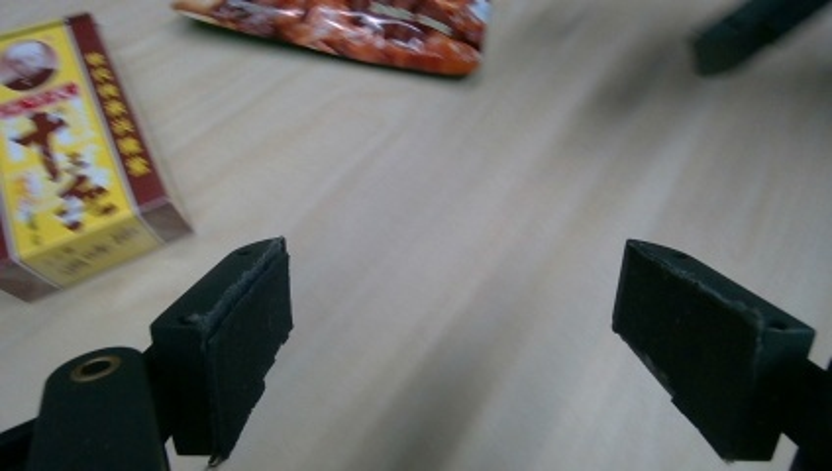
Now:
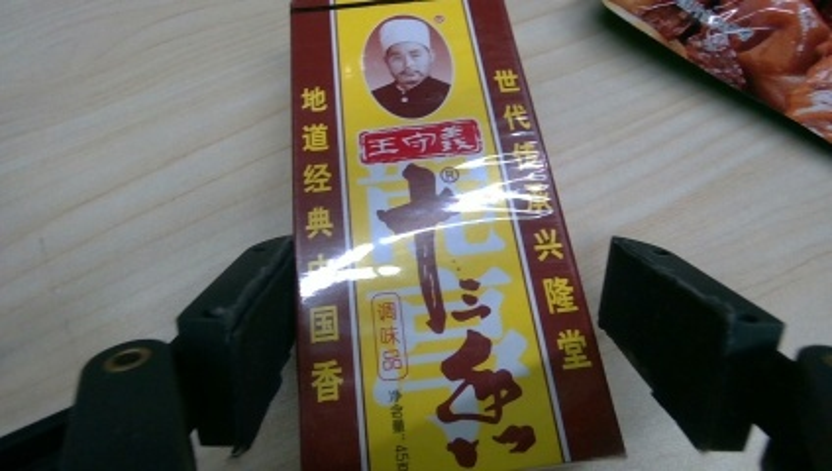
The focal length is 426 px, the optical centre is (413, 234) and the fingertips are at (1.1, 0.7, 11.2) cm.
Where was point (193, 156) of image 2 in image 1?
out of view
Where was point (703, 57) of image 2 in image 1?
[247, 27]
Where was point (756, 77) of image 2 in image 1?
[280, 30]
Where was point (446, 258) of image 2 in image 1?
[58, 147]
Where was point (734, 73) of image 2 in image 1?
[267, 30]
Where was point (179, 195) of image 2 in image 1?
out of view
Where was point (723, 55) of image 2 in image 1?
[260, 24]
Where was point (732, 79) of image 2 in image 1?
[264, 33]
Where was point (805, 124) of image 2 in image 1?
[308, 45]
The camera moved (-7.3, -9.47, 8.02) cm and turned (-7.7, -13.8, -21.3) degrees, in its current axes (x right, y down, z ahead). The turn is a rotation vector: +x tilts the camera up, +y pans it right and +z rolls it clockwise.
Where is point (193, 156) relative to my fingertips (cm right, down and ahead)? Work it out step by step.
In image 1: out of view, so can't triangulate
Estimated depth ≈ 12.5 cm
Right of the camera = (x − centre x) × depth / focal length = (193 − 413) × 12.5 / 426 = -6.5 cm
Down from the camera = (y − centre y) × depth / focal length = (156 − 234) × 12.5 / 426 = -2.3 cm
Offset = (right, down, depth) − fingertips = (-6.5, -2.3, 12.5) − (1.1, 0.7, 11.2) = (-7.6, -3.0, 1.3) cm
Would closing now pinch that exact spot? no
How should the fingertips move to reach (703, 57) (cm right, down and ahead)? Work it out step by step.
In image 1: (247, 27)
Lens distortion: small
With the camera's turn undone = (247, 27) rotated by (7.7, 13.8, 21.3) degrees = (445, -68)
Disparity in x = 445 − 703 = -258 px
Pixels from centre = 445 − 413 = 32 px
Depth = (focal length × move right − pixels from centre × move ahead) / disparity = (426 × (-7.3) − 32 × 8.02) / (-258) = (-3109.8 − 256.64) / (-258) = -3366.44 / (-258) = 13.0 cm
Right of the camera = (x − centre x) × depth / focal length = (703 − 413) × 13.0 / 426 = 8.8 cm
Down from the camera = (y − centre y) × depth / focal length = (57 − 234) × 13.0 / 426 = -5.4 cm
Offset = (right, down, depth) − fingertips = (8.8, -5.4, 13.0) − (1.1, 0.7, 11.2) = (7.7, -6.1, 1.8) cm
Would closing now pinch that exact spot? no
